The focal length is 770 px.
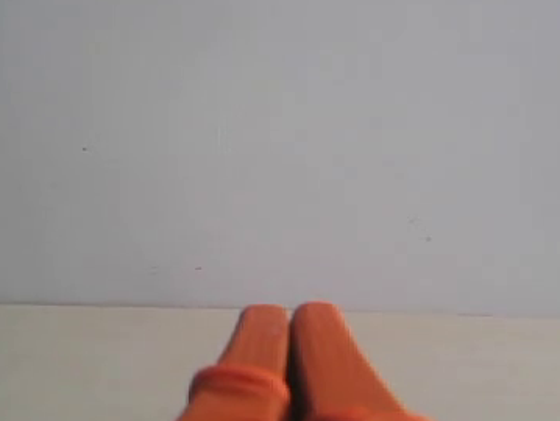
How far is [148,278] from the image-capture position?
72.6cm

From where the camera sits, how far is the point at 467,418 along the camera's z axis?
1.995 ft

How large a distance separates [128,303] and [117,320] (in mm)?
23

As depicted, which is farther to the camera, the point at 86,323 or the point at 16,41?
the point at 86,323

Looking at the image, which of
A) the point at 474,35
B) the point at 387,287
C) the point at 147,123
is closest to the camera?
the point at 474,35

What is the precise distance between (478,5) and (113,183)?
340mm

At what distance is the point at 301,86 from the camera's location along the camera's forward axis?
61.7 centimetres

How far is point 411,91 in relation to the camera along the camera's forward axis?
61.4 centimetres

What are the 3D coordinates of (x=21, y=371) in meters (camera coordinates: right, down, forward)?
(-0.218, 0.135, 0.665)

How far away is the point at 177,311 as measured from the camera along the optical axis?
28.87 inches

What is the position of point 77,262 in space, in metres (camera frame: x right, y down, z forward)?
(-0.188, 0.048, 0.721)

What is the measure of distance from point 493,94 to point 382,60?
3.68 inches

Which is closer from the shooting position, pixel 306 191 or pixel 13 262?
pixel 306 191

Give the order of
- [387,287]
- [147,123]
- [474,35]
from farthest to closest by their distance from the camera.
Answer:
[387,287]
[147,123]
[474,35]

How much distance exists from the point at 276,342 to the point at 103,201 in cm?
60.3

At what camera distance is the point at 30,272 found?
730 mm

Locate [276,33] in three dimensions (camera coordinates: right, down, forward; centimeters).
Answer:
(-0.2, -13.9, 59.5)

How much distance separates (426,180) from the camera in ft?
2.151

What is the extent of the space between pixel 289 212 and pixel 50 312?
248 millimetres

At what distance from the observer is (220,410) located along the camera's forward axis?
87 millimetres

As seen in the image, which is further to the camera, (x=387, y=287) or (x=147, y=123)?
(x=387, y=287)

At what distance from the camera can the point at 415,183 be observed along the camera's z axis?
658 mm

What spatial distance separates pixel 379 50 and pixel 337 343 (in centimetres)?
51.9
